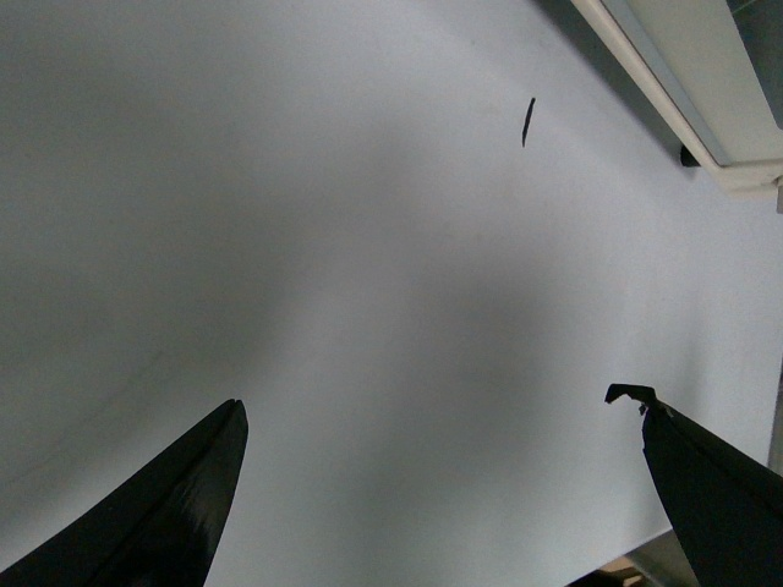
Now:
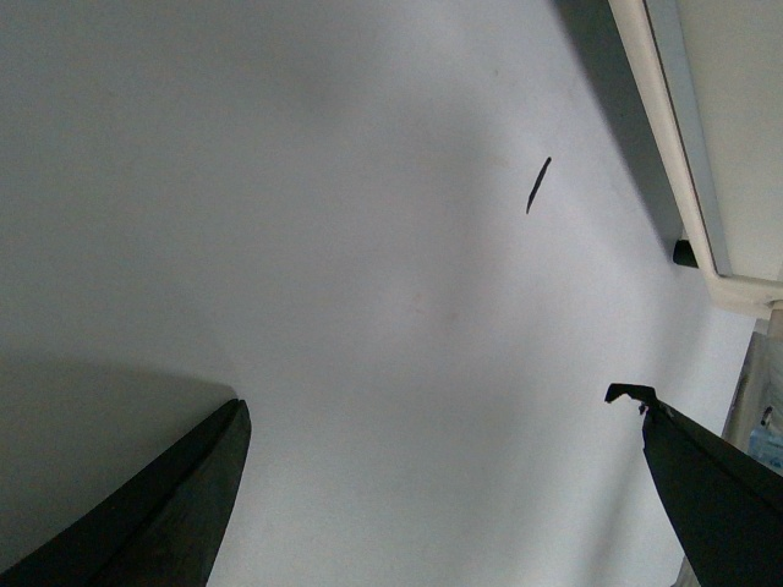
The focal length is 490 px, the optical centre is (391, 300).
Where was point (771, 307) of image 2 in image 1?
[777, 185]
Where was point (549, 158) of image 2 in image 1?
[534, 98]
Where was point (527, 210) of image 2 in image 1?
[523, 144]
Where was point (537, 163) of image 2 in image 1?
[523, 104]
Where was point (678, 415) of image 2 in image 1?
on the gripper
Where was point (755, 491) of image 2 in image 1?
on the gripper
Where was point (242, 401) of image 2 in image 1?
on the gripper
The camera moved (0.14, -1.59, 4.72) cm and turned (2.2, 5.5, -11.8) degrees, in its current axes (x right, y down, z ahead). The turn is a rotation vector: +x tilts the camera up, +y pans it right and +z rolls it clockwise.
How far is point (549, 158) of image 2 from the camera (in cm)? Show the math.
Same point in image 1: (534, 98)
Lens distortion: small
Corrected for the turn = (534, 98) rotated by (-2.2, -5.5, 11.8) degrees = (517, 152)
Parallax in x = 517 - 549 = -32 px
Pixels from centre = 517 - 391 = 126 px
Depth = (focal length * move right - pixels from centre * move ahead) / parallax = (490 * 0.14 - 126 * 4.72) / (-32) = (68.6 - 594.72) / (-32) = -526.12 / (-32) = 16.4 cm
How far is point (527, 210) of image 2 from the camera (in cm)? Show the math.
Same point in image 1: (523, 144)
Lens distortion: small
Corrected for the turn = (523, 144) rotated by (-2.2, -5.5, 11.8) degrees = (499, 192)
Parallax in x = 499 - 527 = -28 px
Pixels from centre = 499 - 391 = 108 px
Depth = (focal length * move right - pixels from centre * move ahead) / parallax = (490 * 0.14 - 108 * 4.72) / (-28) = (68.6 - 509.76) / (-28) = -441.16 / (-28) = 15.8 cm
